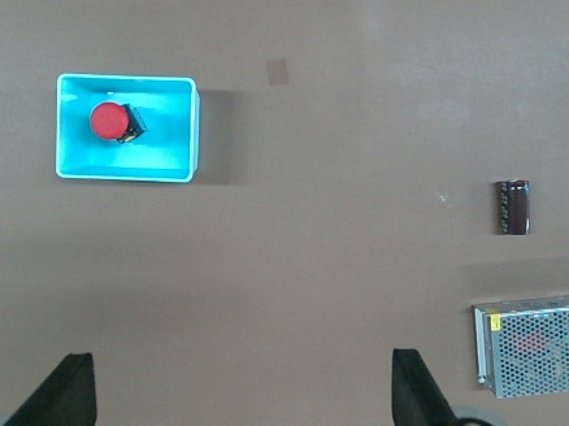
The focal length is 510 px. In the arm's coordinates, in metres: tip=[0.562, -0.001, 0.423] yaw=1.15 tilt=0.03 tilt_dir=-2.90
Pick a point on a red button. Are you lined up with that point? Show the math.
Red button: at (111, 121)
Spot straight below the gripper: (277, 203)
Gap right in the picture: about -0.167 m
Gap up in the picture: about 0.096 m
Picture right, in the arm's axes = (cos(yaw), sin(yaw)) = (cos(1.15), sin(1.15)) = (0.408, 0.913)
Picture up, in the arm's axes = (-sin(yaw), cos(yaw)) = (-0.913, 0.408)
Move = gap right * picture right + gap up * picture up = -0.167 * (0.408, 0.913) + 0.096 * (-0.913, 0.408) = (-0.156, -0.113) m
New position = tip + move = (0.562, -0.001) + (-0.156, -0.113) = (0.406, -0.114) m
Distance to move = sqrt((-0.156)^2 + (-0.113)^2) = 0.193 m
Lined up (within 0.02 m)? 0.193 >= 0.02, so no
